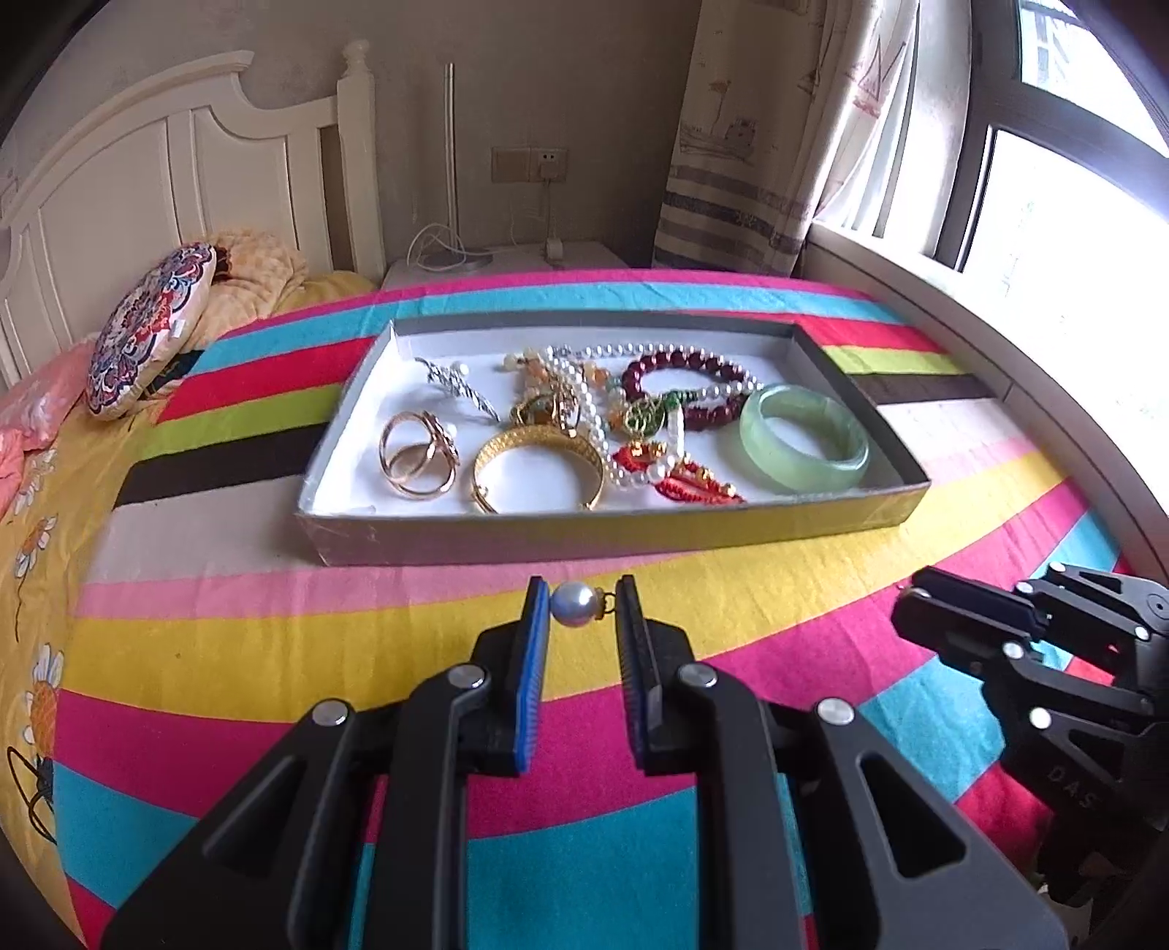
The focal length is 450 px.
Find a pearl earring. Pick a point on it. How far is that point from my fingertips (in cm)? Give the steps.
Where the fingertips would meet: pixel (582, 599), depth ≈ 13.1 cm
Pearl earring: pixel (572, 605), depth ≈ 12.0 cm
Ahead = object depth - fingertip depth = 12.0 - 13.1 = -1.1 cm
Right of the fingertips ≈ -0.3 cm
Down from the fingertips ≈ -0.1 cm
Straight-line distance = √(ahead² + right² + down²) = √((-1.1)² + (-0.3)² + (-0.1)²) = 1.1 cm
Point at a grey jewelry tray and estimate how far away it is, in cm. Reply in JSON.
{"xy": [584, 537], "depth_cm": 16.9}
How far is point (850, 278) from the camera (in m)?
0.545
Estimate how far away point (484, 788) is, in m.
0.116
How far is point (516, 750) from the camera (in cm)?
6.8
